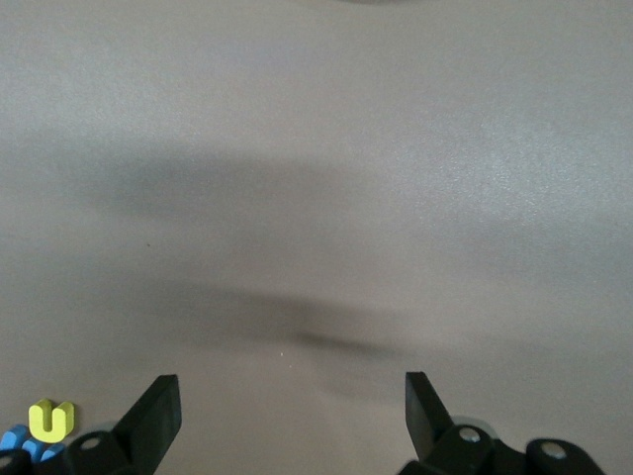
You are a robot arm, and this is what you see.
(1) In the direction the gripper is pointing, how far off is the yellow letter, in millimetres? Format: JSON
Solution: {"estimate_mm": 67}
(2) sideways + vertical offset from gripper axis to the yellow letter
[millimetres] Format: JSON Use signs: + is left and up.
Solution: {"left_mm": 156, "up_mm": -65}
